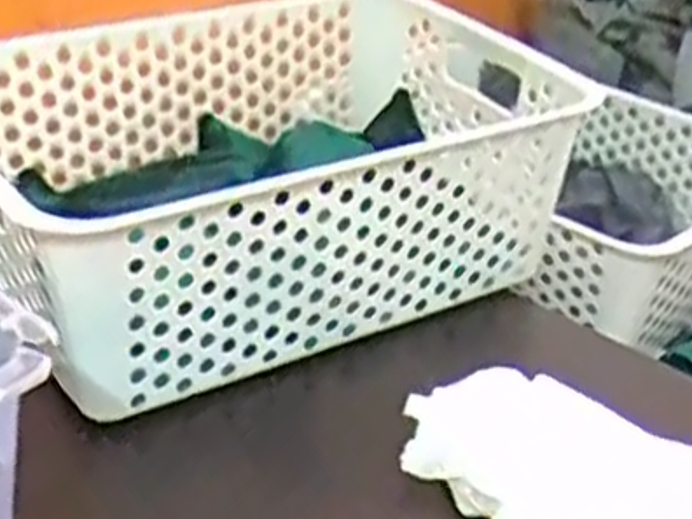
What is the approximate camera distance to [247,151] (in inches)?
26.63

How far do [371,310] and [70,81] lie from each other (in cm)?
21.5

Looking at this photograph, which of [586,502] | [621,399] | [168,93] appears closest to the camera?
[586,502]

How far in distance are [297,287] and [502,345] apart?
0.431ft

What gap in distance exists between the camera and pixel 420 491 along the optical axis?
46.6cm

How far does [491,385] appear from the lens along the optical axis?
1.673ft

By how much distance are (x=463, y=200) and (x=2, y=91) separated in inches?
9.99

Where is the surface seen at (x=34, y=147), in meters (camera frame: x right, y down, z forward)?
(-0.172, -0.062, 0.614)

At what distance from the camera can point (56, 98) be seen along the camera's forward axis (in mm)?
613

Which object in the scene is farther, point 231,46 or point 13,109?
point 231,46

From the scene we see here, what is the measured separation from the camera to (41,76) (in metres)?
0.60

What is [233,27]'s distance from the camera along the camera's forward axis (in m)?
0.66

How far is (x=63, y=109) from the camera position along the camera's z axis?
0.62 m

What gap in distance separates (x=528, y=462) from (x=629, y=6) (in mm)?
610

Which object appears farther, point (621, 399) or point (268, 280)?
point (621, 399)

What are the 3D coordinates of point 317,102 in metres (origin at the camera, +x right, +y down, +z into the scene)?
(-0.019, -0.102, 0.715)

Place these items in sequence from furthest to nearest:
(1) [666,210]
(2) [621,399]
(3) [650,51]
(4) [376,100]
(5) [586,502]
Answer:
(3) [650,51]
(1) [666,210]
(4) [376,100]
(2) [621,399]
(5) [586,502]

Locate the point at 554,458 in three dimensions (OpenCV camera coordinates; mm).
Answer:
(90, 86, 465)

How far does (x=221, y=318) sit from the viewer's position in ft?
1.63

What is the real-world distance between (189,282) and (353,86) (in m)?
0.30

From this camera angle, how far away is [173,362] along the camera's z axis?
1.615ft

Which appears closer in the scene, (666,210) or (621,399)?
(621,399)

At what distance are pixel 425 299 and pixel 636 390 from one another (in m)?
0.12
